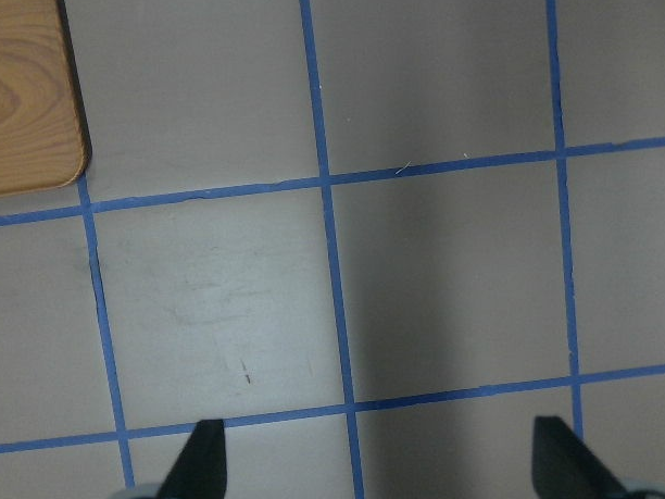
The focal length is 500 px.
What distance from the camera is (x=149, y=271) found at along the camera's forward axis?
0.516 m

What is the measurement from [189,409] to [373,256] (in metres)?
0.251

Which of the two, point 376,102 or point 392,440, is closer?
point 376,102

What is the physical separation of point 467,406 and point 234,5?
1.552 ft

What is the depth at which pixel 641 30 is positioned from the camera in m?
0.497

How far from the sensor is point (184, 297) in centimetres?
51.9

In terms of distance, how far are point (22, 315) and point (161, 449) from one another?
20.0 centimetres

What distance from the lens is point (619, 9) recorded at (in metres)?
0.495

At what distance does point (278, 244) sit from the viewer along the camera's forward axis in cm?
51.5

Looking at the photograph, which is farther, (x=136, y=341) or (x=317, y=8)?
(x=136, y=341)

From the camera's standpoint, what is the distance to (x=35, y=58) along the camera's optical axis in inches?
19.29

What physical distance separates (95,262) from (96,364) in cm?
10.7

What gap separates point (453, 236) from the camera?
0.516 meters

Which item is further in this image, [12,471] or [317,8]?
[12,471]

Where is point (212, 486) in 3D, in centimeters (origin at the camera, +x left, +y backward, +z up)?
(3.1, -13.2, -6.2)

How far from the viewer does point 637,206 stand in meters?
0.515

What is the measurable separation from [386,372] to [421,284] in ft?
0.329

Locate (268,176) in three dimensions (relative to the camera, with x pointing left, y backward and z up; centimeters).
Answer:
(6.4, -50.8, 7.4)

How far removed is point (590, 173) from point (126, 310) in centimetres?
49.7

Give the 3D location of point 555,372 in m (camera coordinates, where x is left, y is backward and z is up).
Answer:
(-0.237, -0.532, -0.131)

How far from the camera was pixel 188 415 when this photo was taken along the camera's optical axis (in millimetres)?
532
